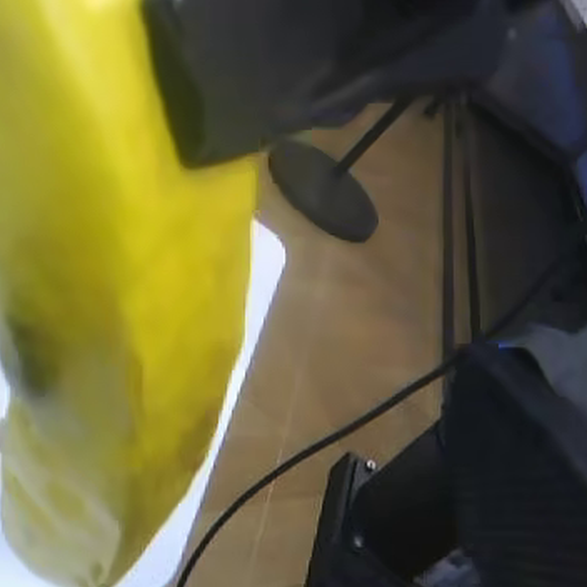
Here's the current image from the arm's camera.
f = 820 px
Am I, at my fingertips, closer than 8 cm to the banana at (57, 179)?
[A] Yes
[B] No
A
